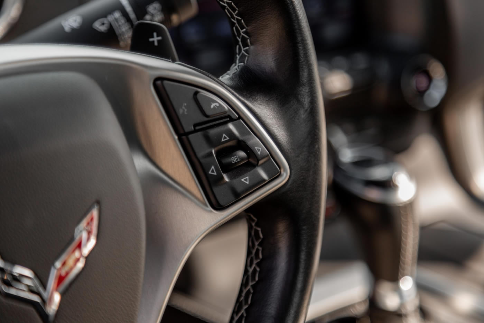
[request] Estimate the distance between the camera and the steering wheel control panel. Round it.
[reply] 38cm
[request] What's the distance from my viewpoint to the sel button? Round it.
[reply] 39cm
[request] Distance of the point at (133, 146) from the lens? Round it.
[reply] 37cm
[request] As seen in the photo, which lies farther from the camera: the point at (178, 2) or the point at (11, 115)?
[reply] the point at (178, 2)
[request] How far apart, point to point, are the sel button @ (233, 160) and the point at (178, 2)? Round it.
[reply] 13cm
[request] Is the point at (252, 75) in excess of 70cm from the lens? (Y/N)
[reply] N
[request] Please estimate how far the point at (133, 146) lies from the steering wheel control panel @ (216, 143). Round it.
[reply] 4cm
[request] Determine the distance from the point at (11, 115) to the point at (252, 75). Round it.
[reply] 14cm
